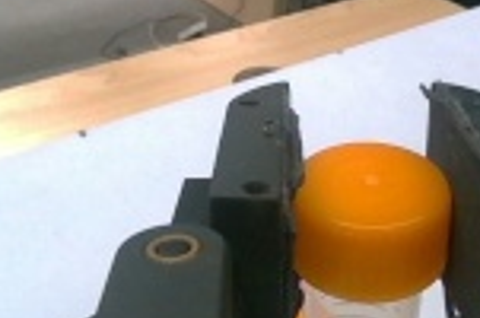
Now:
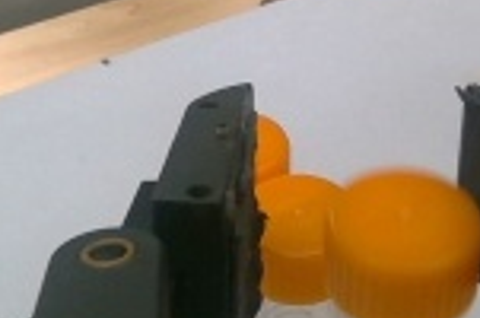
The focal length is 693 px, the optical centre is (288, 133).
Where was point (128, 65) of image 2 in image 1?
[104, 137]
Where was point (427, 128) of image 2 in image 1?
hidden
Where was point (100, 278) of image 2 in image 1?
on the gripper
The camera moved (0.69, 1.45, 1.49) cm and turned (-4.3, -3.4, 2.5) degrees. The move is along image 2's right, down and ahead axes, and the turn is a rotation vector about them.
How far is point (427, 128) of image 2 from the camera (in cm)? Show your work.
Match in image 1: hidden, so can't triangulate
Depth: about 33.6 cm
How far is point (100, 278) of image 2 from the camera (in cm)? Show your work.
Match in image 1: it moves with the camera, so can't triangulate
Depth: about 7.0 cm
